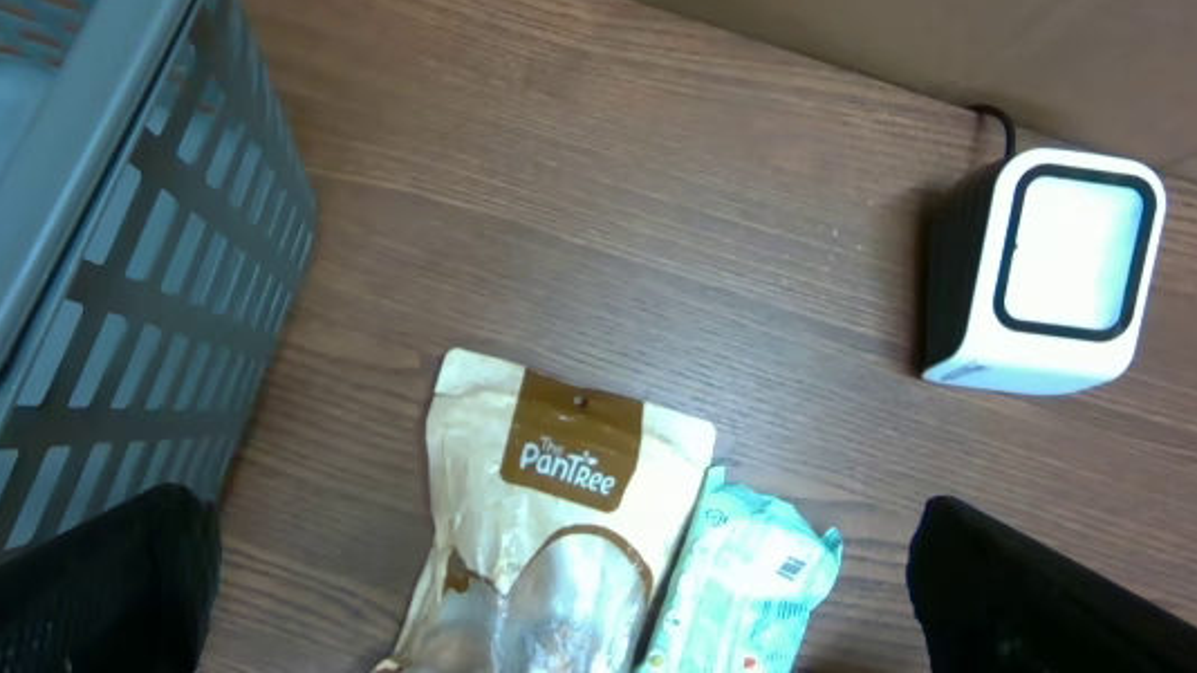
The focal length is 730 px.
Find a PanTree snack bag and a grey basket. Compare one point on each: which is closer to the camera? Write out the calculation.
PanTree snack bag: at (568, 463), depth ≈ 36.8 cm
Grey basket: at (79, 209), depth ≈ 14.9 cm
Depths: 14.9 < 36.8
Answer: grey basket
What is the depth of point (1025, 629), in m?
0.074
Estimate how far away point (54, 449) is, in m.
0.195
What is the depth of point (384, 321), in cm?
41.0
